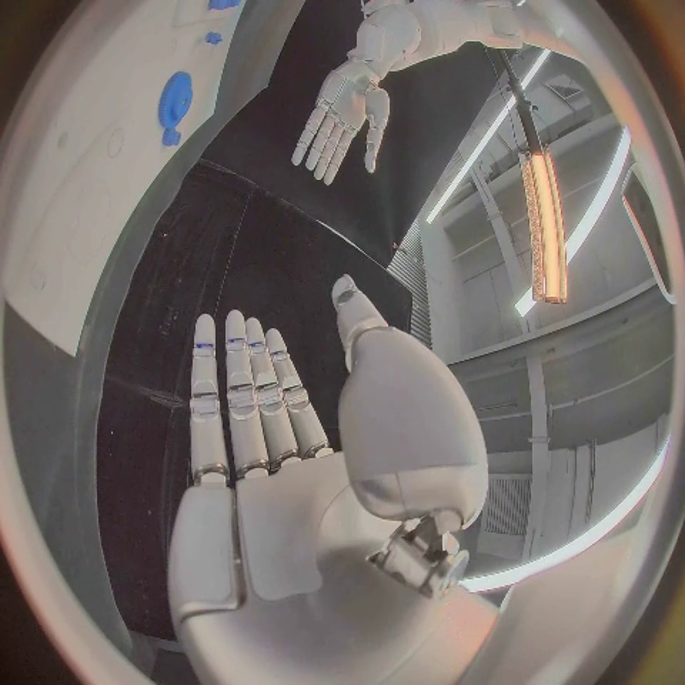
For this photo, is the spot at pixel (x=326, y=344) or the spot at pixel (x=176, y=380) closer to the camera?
The spot at pixel (x=176, y=380) is nearer.
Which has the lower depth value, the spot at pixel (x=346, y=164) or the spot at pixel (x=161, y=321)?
The spot at pixel (x=161, y=321).
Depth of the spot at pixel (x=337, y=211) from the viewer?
0.976 metres from the camera.
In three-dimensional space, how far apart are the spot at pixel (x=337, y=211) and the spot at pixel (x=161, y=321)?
Estimated: 0.943 metres.
